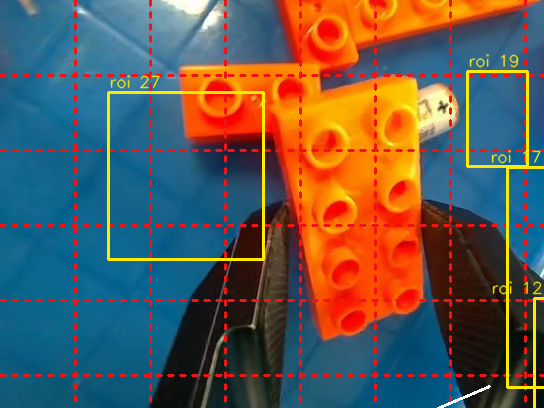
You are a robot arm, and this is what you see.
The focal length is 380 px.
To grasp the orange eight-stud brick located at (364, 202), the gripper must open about 31 mm.
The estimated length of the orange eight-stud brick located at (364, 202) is 58 mm.
